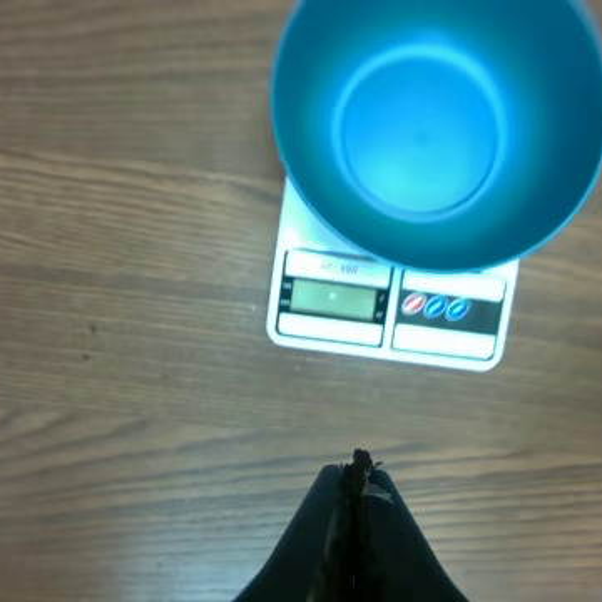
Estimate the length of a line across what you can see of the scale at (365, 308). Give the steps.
True size ≈ 15.3 cm
Edge pixels: (275, 262), (512, 299)
Size in pixels = √((512 - 275)² + (299 - 262)²) = 240 px
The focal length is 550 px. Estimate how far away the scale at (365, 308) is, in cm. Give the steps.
Distance from the camera = focal length · true size / size in pixels = 550 · 15.3 / 240 = 35.1 cm
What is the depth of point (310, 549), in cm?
6.5
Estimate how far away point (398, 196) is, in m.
0.330
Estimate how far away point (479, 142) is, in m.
0.331
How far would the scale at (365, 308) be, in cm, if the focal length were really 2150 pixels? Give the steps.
Distance from the camera = focal length · true size / size in pixels = 2150 · 15.3 / 240 = 137.1 cm
